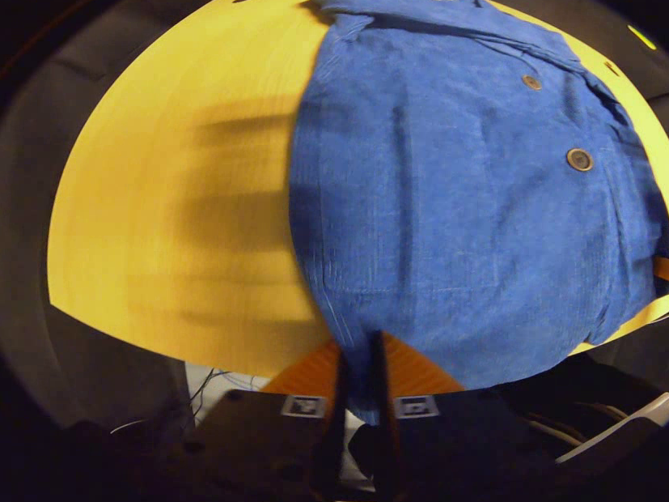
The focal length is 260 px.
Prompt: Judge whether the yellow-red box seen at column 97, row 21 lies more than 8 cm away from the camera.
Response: This photo doesn't show any yellow-red box.

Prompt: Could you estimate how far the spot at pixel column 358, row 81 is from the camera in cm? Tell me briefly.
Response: The camera is 13.5 cm from the spot at pixel column 358, row 81.

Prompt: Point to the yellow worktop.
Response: column 166, row 193

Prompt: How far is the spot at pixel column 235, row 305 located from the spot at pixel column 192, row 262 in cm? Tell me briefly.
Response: Close to 4.3 cm.

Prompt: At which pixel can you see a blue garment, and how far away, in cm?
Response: column 459, row 193, 12.8 cm

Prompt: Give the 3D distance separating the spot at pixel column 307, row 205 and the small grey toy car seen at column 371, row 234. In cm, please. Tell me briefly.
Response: I can't find the small grey toy car in this picture.

